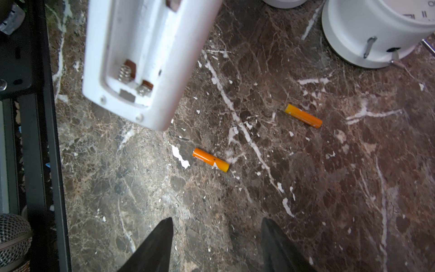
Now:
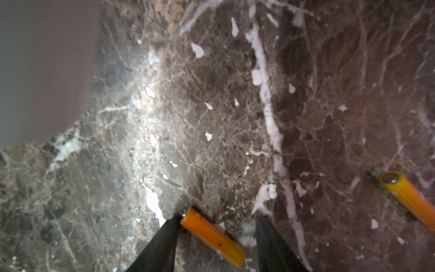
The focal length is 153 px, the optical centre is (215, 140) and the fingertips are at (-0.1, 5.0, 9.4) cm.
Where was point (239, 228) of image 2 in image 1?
[224, 154]
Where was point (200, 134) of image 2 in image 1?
[194, 111]
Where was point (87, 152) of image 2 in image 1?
[138, 134]
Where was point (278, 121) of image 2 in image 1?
[229, 96]
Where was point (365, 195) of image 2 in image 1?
[280, 120]
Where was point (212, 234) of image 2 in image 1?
[209, 156]
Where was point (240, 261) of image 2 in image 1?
[227, 167]
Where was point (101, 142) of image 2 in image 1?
[145, 127]
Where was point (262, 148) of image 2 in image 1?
[225, 110]
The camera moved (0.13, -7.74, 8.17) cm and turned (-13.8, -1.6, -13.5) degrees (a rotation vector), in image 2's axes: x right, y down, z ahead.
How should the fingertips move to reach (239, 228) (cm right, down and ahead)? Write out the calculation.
Match in image 1: (224, 154)
Lens distortion: small
Corrected for the turn = (224, 154) rotated by (13.8, 1.6, 13.5) degrees = (229, 120)
Parallax in y = 120 - 228 = -108 px
Pixels from centre = 120 - 140 = -20 px
Depth = (focal length * move down - pixels from centre * move ahead) / parallax = (153 * (-7.74) - (-20) * 8.17) / (-108) = (-1184.22 - (-163.4)) / (-108) = -1020.82 / (-108) = 9.5 cm
Right of the camera ≈ 1.5 cm
Down from the camera ≈ 5.1 cm
Offset = (right, down, depth) - fingertips = (1.5, 5.1, 9.5) - (-0.1, 5.0, 9.4) = (1.6, 0.1, 0.1) cm
Between the fingers? yes
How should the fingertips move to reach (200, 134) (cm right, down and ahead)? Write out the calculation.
Match in image 1: (194, 111)
Lens distortion: small
Corrected for the turn = (194, 111) rotated by (13.8, 1.6, 13.5) degrees = (209, 67)
Parallax in y = 67 - 134 = -67 px
Pixels from centre = 67 - 140 = -73 px
Depth = (focal length * move down - pixels from centre * move ahead) / parallax = (153 * (-7.74) - (-73) * 8.17) / (-67) = (-1184.22 - (-596.41)) / (-67) = -587.81 / (-67) = 8.8 cm
Right of the camera = (x - centre x) * depth / focal length = (200 - 215) * 8.8 / 153 = -0.9 cm
Down from the camera = (y - centre y) * depth / focal length = (134 - 140) * 8.8 / 153 = -0.3 cm
Offset = (right, down, depth) - fingertips = (-0.9, -0.3, 8.8) - (-0.1, 5.0, 9.4) = (-0.8, -5.3, -0.6) cm
Between the fingers? no
